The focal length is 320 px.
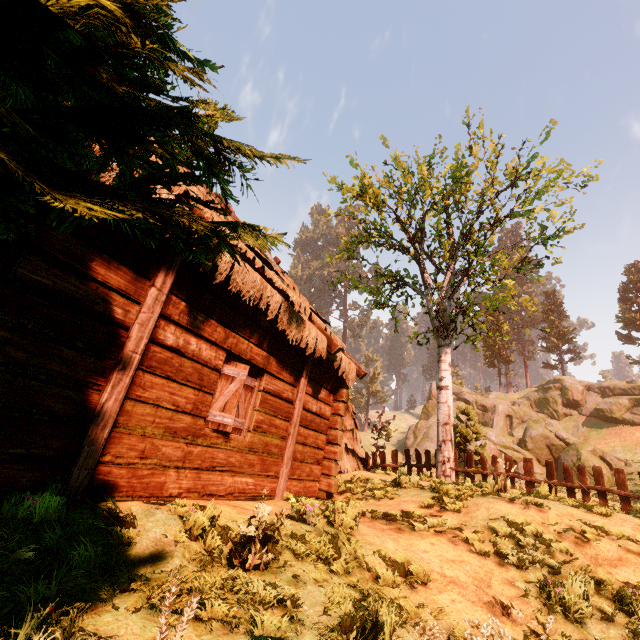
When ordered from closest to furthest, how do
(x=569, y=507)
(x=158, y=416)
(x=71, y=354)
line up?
(x=71, y=354)
(x=158, y=416)
(x=569, y=507)

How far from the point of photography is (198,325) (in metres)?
4.79

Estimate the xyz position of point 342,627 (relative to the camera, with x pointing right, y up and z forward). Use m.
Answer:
(0.19, -2.61, 2.72)

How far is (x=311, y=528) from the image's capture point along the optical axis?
4.40m

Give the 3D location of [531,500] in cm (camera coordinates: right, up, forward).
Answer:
(411, -351, 622)

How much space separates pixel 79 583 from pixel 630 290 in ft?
186

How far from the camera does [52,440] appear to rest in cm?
319

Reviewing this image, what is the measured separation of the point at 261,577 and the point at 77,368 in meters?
2.92

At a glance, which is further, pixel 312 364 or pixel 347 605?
pixel 312 364

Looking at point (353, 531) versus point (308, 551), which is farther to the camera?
point (353, 531)

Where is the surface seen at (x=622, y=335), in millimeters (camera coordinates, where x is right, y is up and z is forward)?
(36690, -1880, 38812)

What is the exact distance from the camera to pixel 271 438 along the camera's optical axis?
6340mm

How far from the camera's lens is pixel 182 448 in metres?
4.51

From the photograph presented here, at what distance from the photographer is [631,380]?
34.4m

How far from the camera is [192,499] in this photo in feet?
15.2

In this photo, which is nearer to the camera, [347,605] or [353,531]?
[347,605]

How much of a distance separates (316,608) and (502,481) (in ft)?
21.2

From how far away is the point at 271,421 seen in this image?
6.33m

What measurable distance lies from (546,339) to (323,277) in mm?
45363

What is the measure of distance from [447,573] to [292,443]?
348 centimetres

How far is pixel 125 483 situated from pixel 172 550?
44.4 inches

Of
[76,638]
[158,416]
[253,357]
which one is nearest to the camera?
[76,638]

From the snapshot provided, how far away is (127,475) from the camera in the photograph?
3830 mm
